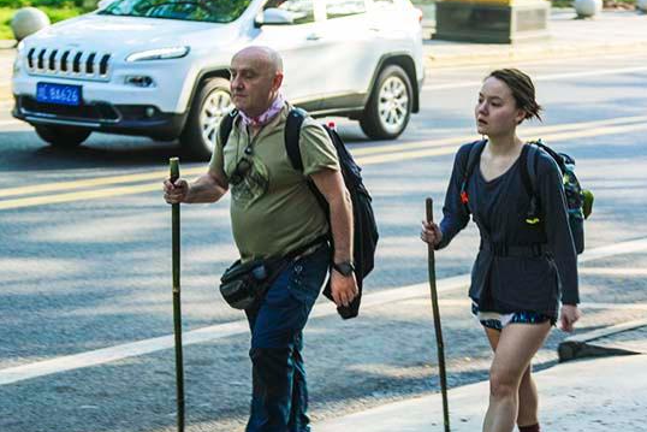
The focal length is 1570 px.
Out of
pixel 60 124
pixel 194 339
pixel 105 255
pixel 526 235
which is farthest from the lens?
pixel 60 124

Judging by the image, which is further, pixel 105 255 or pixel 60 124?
pixel 60 124

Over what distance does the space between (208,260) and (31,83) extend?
4.53m

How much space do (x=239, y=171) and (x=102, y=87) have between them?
9.04 m

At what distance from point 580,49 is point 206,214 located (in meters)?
16.5

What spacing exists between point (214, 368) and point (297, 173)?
3178 millimetres

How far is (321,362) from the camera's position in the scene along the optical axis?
7.98 metres

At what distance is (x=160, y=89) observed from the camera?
13642 mm

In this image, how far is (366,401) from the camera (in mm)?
7270

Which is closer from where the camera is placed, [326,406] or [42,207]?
[326,406]

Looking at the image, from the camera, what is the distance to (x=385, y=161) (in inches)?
572

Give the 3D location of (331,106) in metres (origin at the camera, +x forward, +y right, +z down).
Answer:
(14.72, 0.07, -1.03)

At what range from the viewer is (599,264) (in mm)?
10524

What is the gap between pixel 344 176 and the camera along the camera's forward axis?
194 inches

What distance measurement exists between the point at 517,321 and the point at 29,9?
67.8 feet

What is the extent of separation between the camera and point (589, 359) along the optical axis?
25.4 ft

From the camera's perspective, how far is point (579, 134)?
16.7 meters

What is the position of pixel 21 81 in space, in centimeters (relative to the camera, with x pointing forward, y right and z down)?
(1426, -275, -122)

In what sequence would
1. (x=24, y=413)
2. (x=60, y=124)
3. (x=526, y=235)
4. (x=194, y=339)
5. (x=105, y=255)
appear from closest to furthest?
(x=526, y=235) → (x=24, y=413) → (x=194, y=339) → (x=105, y=255) → (x=60, y=124)

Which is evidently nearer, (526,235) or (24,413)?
(526,235)

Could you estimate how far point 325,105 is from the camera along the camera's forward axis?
47.9 ft

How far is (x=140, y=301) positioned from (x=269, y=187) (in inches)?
177

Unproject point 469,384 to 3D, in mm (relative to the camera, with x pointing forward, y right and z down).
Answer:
(7579, 708, 816)
